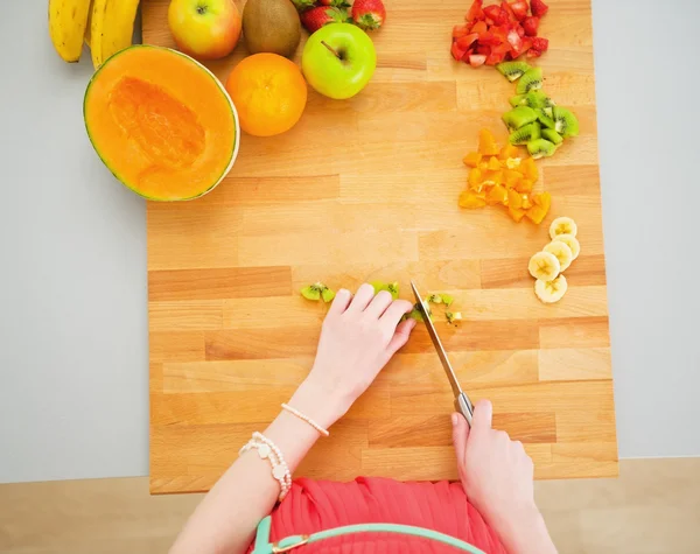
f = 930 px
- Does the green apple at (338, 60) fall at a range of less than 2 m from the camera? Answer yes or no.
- yes
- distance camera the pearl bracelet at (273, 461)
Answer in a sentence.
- I'd estimate 0.809 m.
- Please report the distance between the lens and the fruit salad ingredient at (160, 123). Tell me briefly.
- 0.833 m.
